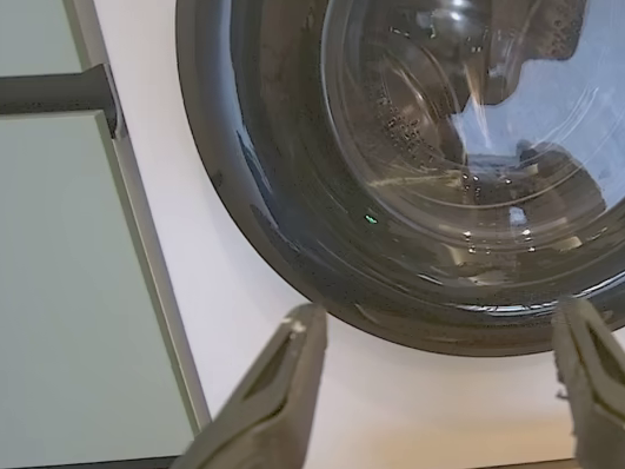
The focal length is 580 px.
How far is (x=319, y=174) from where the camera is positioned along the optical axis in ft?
1.581

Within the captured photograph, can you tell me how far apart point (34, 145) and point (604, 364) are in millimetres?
506

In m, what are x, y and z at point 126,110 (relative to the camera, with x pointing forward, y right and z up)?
(0.477, -0.134, 0.092)

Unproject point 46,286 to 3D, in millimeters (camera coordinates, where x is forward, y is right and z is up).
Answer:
(577, -229, -47)

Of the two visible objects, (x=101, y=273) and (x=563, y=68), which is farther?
(x=101, y=273)

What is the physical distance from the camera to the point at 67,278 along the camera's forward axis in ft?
1.877

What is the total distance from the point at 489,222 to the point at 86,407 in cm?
45.1

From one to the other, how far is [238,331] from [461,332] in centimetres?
21.0

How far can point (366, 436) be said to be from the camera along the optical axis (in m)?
0.637

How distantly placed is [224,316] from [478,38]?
335mm

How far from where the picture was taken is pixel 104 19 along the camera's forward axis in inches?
17.56

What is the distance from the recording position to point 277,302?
0.552 metres

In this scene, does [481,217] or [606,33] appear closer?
[606,33]

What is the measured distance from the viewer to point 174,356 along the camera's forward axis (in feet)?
2.002

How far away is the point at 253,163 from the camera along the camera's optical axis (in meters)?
0.464

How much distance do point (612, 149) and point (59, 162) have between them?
0.454 metres

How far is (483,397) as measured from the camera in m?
0.596

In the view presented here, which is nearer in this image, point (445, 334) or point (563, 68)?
point (563, 68)

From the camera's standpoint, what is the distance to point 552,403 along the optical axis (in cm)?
59.4

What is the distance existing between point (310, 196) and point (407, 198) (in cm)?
8.5

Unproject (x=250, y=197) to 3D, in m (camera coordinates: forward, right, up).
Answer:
(0.473, -0.046, 0.028)
